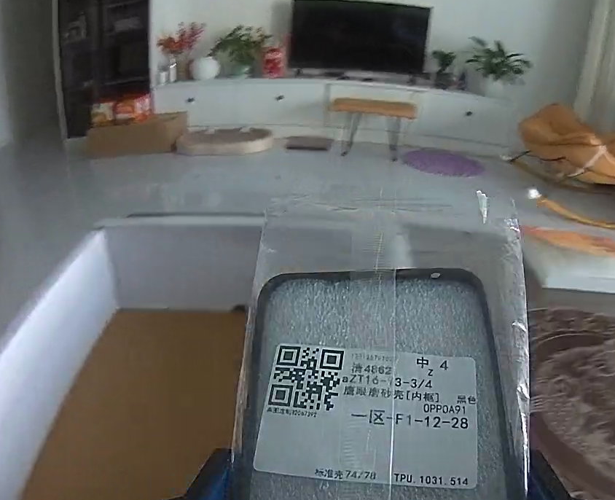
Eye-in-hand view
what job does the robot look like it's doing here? handling a packaged item over a box
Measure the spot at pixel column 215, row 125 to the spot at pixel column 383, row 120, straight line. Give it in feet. Close to 3.7 feet.
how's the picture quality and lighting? the room is lit well enough, but the image is a bit soft and grainy, especially in the background.
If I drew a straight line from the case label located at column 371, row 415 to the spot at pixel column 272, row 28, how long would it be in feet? Estimated: 10.2 feet.
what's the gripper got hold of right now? it seems to be holding a clear plastic package with a black-framed phone case and a white label.
